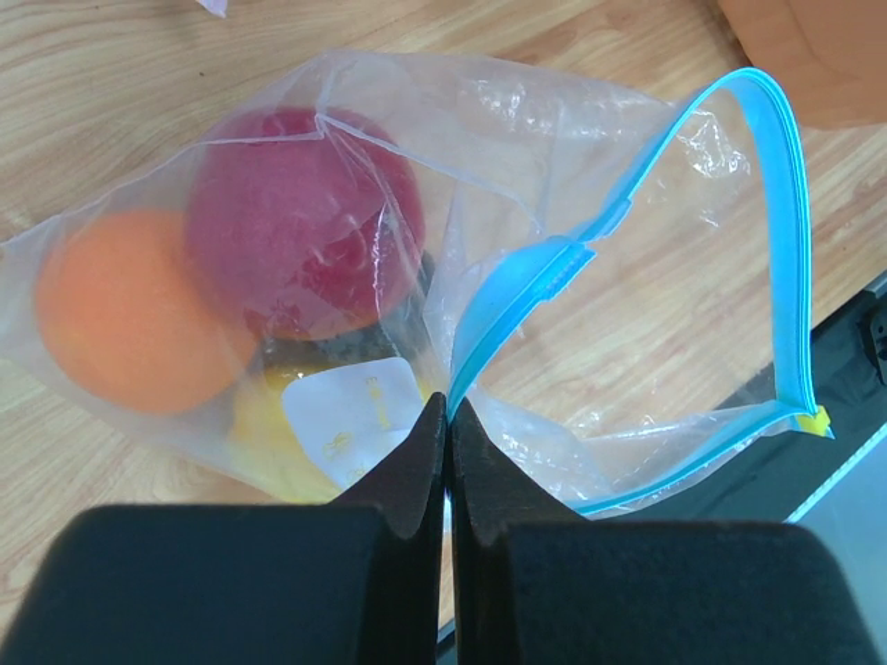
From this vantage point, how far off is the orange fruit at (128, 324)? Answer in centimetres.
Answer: roughly 22.3 cm
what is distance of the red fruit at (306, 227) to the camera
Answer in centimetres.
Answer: roughly 23.6 cm
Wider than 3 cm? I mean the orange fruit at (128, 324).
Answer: yes
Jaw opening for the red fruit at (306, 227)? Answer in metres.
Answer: roughly 0.104 m
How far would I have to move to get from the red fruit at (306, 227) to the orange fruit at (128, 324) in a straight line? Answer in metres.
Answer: roughly 0.084 m
